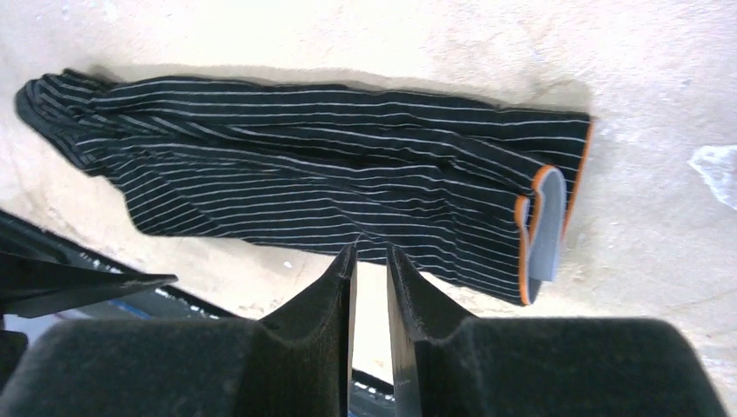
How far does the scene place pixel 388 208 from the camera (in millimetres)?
172

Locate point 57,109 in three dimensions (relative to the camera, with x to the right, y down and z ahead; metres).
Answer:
(-0.173, -0.057, 0.203)

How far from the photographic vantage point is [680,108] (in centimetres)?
12.2

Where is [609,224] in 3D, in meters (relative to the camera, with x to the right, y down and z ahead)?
(0.097, 0.004, 0.155)

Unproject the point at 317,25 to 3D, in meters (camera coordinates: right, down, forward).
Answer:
(-0.023, -0.074, 0.147)

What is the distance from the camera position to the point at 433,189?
0.157 meters

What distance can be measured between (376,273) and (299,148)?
0.294 feet

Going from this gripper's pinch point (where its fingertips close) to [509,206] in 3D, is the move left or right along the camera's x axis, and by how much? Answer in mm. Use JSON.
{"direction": "right", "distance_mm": 52}

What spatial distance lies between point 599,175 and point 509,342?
13.6cm

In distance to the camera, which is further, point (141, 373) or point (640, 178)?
point (640, 178)

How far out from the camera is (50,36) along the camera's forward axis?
7.91 inches

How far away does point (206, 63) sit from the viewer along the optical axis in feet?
0.578

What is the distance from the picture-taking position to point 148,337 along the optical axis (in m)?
0.034

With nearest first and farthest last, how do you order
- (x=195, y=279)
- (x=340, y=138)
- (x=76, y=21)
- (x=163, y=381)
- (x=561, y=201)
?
(x=163, y=381) < (x=561, y=201) < (x=340, y=138) < (x=76, y=21) < (x=195, y=279)

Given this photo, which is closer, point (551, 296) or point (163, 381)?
point (163, 381)

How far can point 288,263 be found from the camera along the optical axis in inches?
9.89

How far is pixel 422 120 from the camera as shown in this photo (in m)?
0.151

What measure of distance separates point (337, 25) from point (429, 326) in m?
0.122

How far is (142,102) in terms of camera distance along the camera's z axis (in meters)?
0.187

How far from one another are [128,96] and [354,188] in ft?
0.406

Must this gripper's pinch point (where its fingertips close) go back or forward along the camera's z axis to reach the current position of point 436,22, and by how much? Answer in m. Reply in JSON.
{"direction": "back", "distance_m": 0.018}

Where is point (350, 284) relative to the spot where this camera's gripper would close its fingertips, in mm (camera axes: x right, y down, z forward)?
(-6, 7, -31)

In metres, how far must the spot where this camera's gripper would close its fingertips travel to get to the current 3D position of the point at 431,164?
0.043

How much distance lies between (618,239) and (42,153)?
1.223 feet

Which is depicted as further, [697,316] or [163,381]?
[697,316]

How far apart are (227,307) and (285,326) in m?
0.280

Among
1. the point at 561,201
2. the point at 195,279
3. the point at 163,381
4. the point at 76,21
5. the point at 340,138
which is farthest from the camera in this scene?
the point at 195,279
